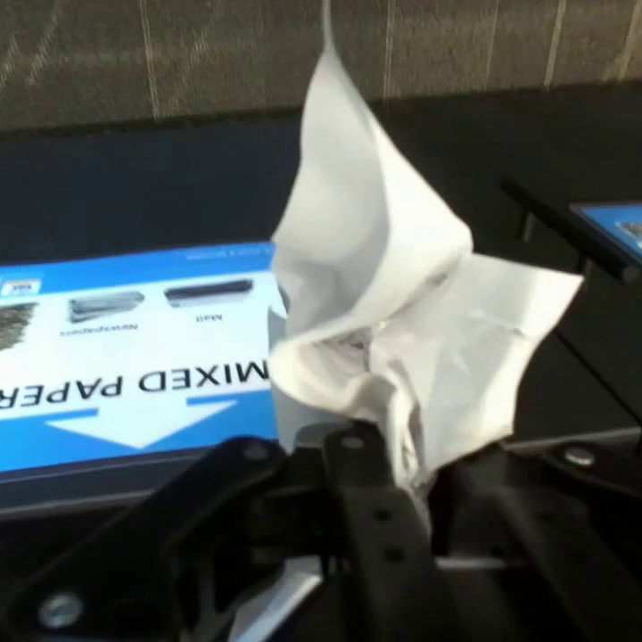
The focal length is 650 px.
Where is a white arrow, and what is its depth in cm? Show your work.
Pixel: (133, 424)
Edges: (84, 435), (233, 403)
Apparent size = sqrt((233 - 84)**2 + (435 - 403)**2) = 152 px
True size ~ 7.5 cm
Distance from the camera = focal length * true size / apparent size = 650 * 7.5 / 152 = 32.1 cm
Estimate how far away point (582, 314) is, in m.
0.391
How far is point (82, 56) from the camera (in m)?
0.817
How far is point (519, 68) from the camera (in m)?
0.894
